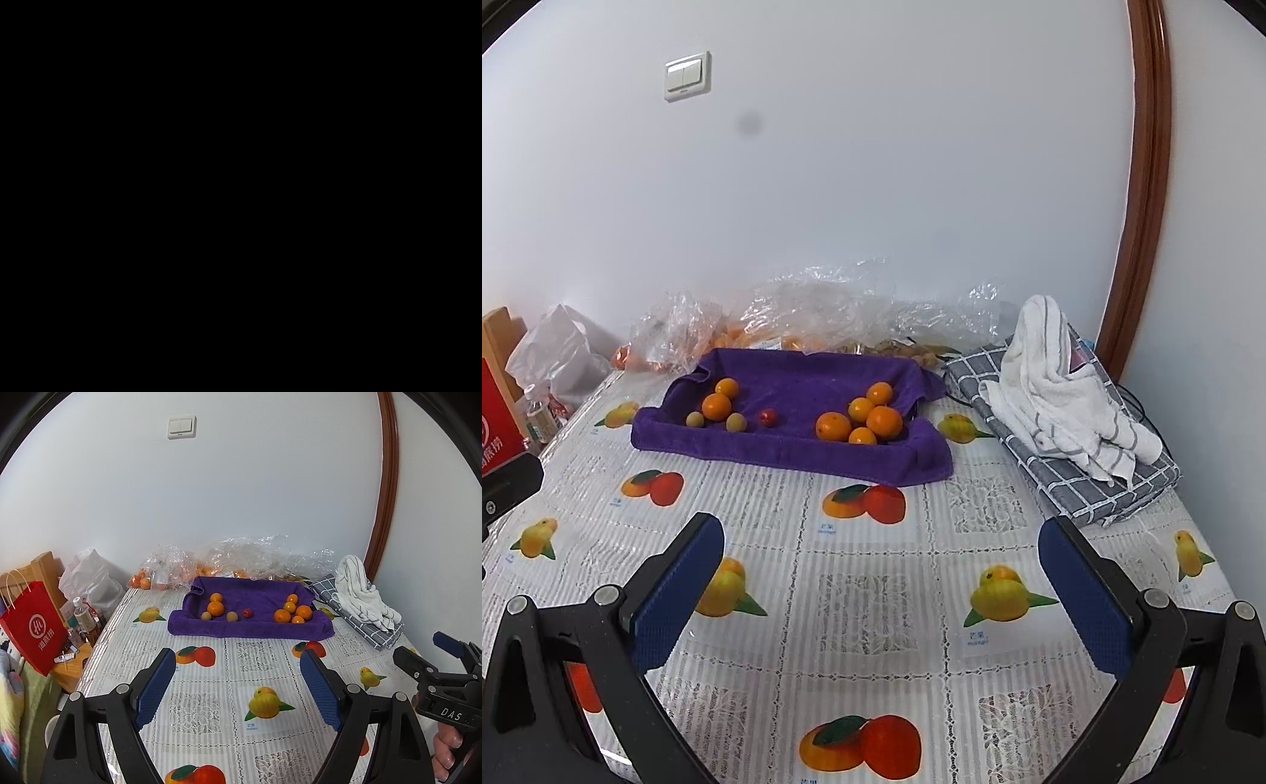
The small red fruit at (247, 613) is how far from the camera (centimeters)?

44.9

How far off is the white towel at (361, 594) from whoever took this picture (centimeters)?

45.5

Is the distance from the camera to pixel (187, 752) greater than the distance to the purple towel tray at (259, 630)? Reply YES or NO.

NO.

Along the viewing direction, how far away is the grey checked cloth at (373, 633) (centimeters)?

39.5

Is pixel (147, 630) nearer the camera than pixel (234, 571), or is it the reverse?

pixel (147, 630)

